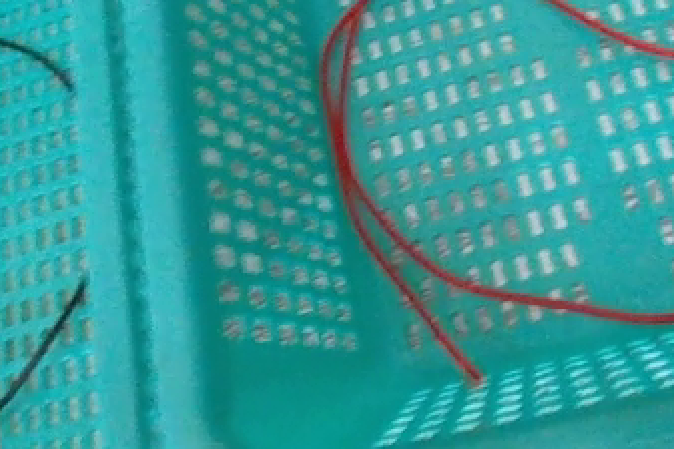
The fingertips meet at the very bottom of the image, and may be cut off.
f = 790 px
Relative to where the hand is now, is the teal basket at pixel (x=550, y=159) left or right? Use a full sentence.

With the gripper as reference, the teal basket at pixel (x=550, y=159) sits to the right.

How far to go forward till I'm level with the teal basket at pixel (x=550, y=159)? Use a full sentence.

In the pointing direction, the distance still to close between the jaws and the teal basket at pixel (x=550, y=159) is 20.2 cm.

